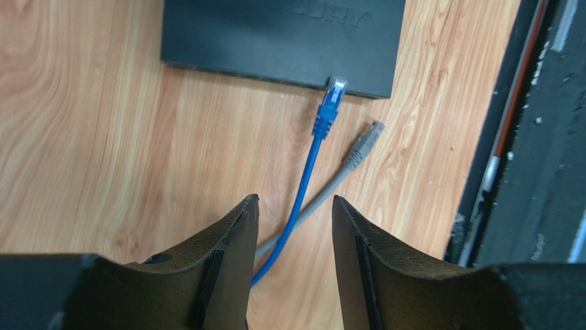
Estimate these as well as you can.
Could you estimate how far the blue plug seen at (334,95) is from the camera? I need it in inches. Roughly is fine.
about 8 inches

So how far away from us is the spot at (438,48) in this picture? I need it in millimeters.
about 248 millimeters

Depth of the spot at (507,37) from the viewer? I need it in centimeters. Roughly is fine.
about 26 centimeters

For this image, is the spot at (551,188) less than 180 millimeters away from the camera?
no

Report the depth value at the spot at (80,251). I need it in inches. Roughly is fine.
about 8 inches

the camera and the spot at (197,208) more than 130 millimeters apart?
yes

